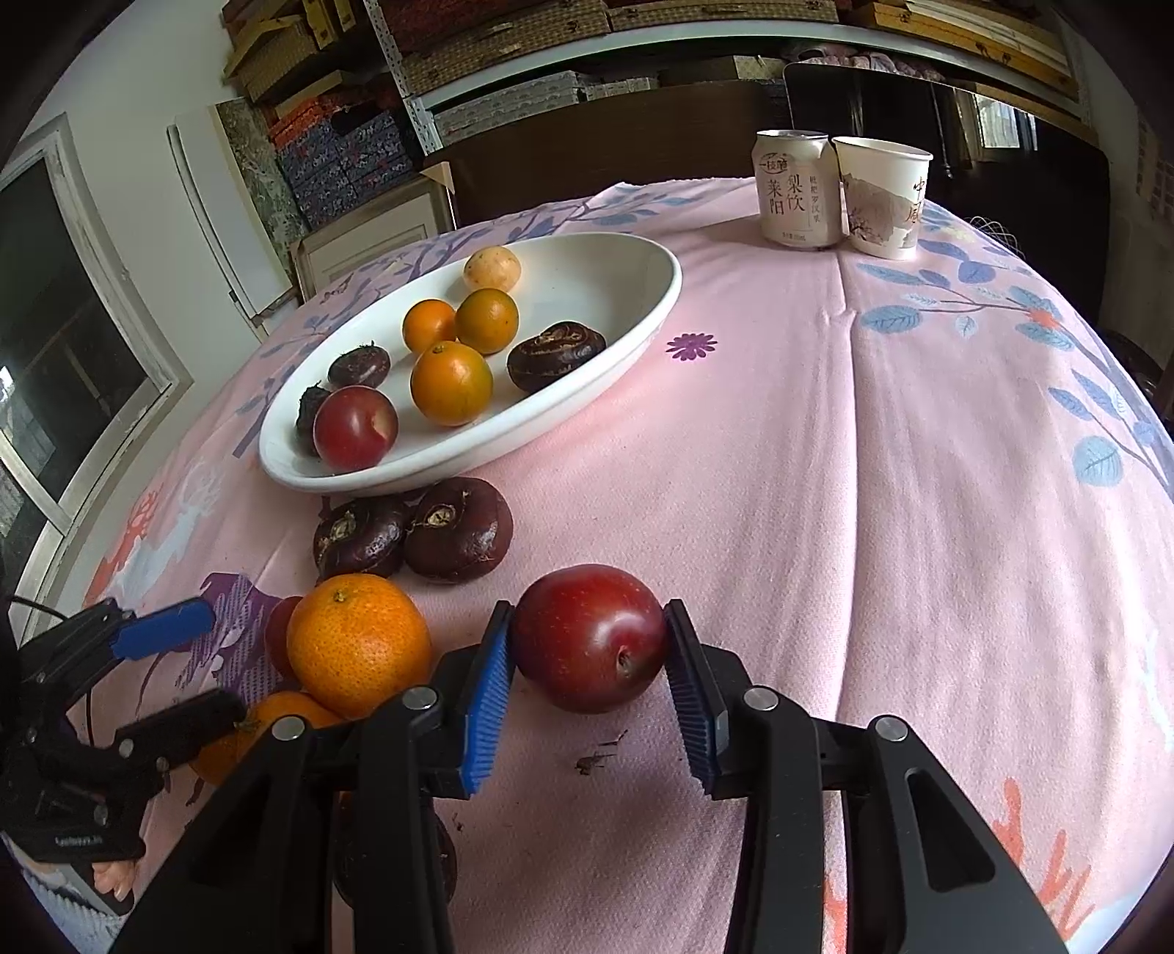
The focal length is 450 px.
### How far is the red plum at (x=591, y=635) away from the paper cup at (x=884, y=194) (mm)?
around 315 mm

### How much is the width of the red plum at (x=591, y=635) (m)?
around 0.038 m

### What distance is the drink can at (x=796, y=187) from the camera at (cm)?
around 23.1 cm

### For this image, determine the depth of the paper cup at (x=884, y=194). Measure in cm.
around 19.7 cm

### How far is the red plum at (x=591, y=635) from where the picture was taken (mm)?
around 98 mm

